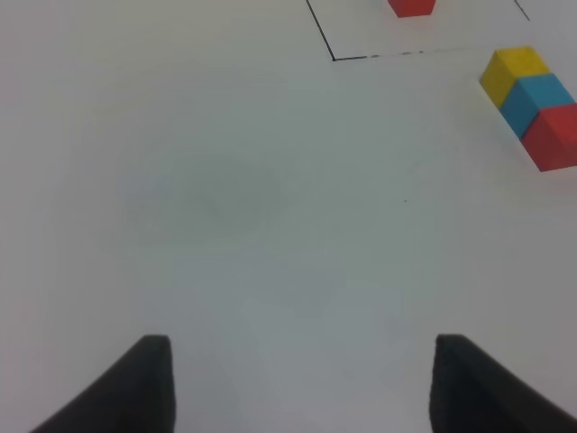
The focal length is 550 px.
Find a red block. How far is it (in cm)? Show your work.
Pixel: (550, 140)
Opposite edges: (549, 108), (549, 170)
Apparent size = 170 - 108 = 62 px
True size ≈ 5.0 cm
Depth = focal length * true size / apparent size = 550 * 5.0 / 62 = 44.4 cm
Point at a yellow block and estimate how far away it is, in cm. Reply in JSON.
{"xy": [511, 63], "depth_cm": 48.4}
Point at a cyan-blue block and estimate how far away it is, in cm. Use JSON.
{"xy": [534, 94], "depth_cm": 46.5}
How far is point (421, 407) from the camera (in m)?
0.341
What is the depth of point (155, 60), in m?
0.501
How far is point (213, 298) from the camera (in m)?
0.372
